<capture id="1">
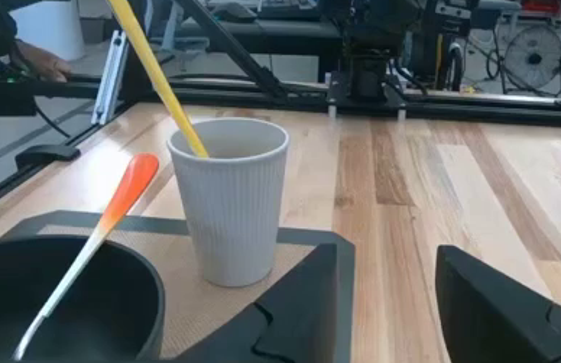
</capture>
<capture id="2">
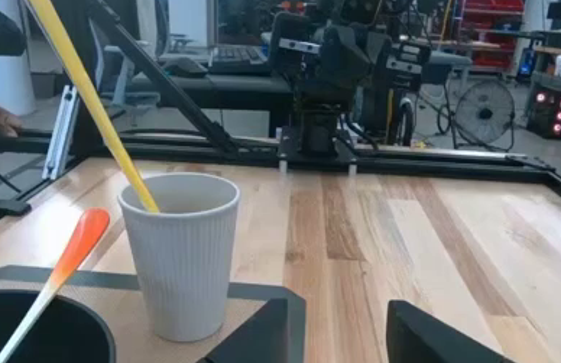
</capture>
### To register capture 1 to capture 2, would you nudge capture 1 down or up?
down

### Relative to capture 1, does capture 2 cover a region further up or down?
up

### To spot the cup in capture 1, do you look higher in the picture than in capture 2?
yes

